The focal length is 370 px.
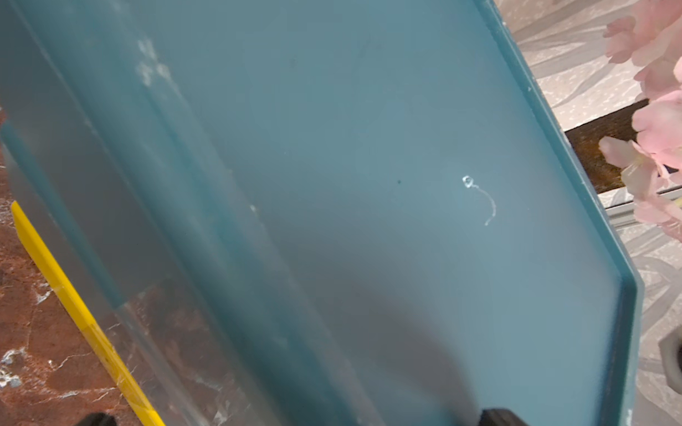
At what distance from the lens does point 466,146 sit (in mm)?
145

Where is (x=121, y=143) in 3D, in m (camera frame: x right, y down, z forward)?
(-0.039, -0.012, 0.062)

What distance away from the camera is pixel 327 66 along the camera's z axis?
10.6 cm

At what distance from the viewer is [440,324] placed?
0.335 ft

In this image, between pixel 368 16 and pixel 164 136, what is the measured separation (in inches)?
3.49

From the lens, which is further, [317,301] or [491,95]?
[491,95]

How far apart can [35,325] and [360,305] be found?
0.767 ft

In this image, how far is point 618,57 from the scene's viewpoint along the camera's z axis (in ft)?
0.910

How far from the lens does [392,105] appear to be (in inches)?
4.78

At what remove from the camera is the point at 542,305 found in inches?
5.76

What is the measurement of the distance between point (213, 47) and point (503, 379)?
11.7cm

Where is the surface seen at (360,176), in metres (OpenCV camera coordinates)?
(0.005, -0.009, 0.102)

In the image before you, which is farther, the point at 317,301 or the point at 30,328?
the point at 30,328

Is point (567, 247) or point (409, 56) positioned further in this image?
point (567, 247)

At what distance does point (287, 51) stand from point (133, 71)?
44 millimetres

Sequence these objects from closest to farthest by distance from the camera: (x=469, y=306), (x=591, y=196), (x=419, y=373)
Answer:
1. (x=419, y=373)
2. (x=469, y=306)
3. (x=591, y=196)

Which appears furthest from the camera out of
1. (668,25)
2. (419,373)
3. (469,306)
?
(668,25)

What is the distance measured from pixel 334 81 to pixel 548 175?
4.89 inches

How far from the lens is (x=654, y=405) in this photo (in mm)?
686

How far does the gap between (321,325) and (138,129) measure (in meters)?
0.047

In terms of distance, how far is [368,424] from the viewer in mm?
69

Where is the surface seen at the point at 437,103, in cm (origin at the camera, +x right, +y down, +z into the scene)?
(3.4, -3.7, 14.0)

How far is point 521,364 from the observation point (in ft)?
0.413
